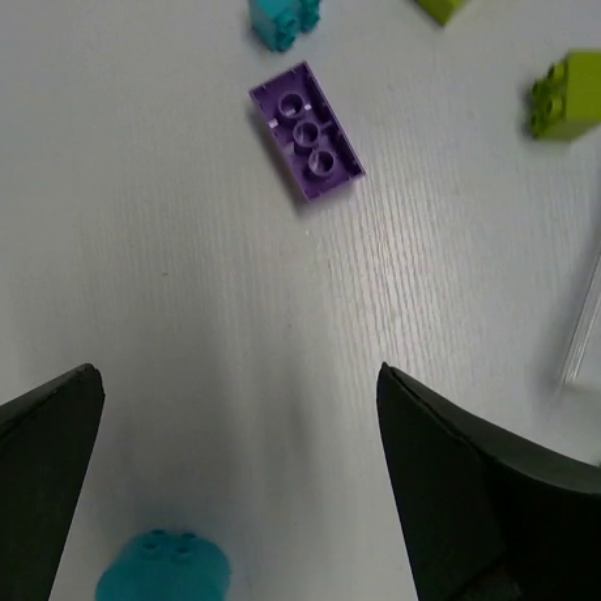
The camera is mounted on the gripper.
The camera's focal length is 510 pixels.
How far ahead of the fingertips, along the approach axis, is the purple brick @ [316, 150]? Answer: Moving straight along its axis, the tool tip reaches the level of the purple brick @ [316, 150] after 14.0 cm.
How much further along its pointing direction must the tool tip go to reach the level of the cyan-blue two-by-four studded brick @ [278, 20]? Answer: In the pointing direction, the distance still to close between the jaws and the cyan-blue two-by-four studded brick @ [278, 20] is 18.5 cm.
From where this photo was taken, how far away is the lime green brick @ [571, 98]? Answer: The lime green brick @ [571, 98] has a depth from the camera of 23.0 cm.
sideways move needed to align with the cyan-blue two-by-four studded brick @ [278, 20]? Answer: Relative to the jaws, the side-to-side position of the cyan-blue two-by-four studded brick @ [278, 20] is 1.4 cm to the right.
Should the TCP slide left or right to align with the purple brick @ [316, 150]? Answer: With the gripper as reference, the purple brick @ [316, 150] sits to the right.
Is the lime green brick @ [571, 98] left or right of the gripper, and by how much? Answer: The left/right displacement of the lime green brick @ [571, 98] relative to the tool tip is 14.7 cm to the right.
